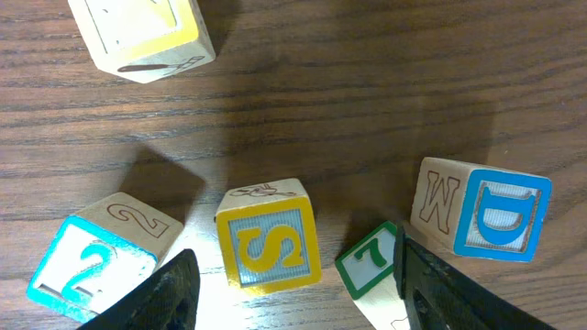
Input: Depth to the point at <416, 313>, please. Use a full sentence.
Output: Seen from the camera, the point at <416, 313> lies at a depth of 8.3 cm.
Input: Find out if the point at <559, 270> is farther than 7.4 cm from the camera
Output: yes
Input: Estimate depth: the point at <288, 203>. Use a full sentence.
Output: From the viewpoint of this photo, the point at <288, 203> is 9.1 cm away.
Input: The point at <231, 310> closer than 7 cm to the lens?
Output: no
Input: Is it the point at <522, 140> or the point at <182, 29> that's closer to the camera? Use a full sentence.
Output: Of the point at <182, 29> and the point at <522, 140>, the one nearer the lens is the point at <182, 29>.
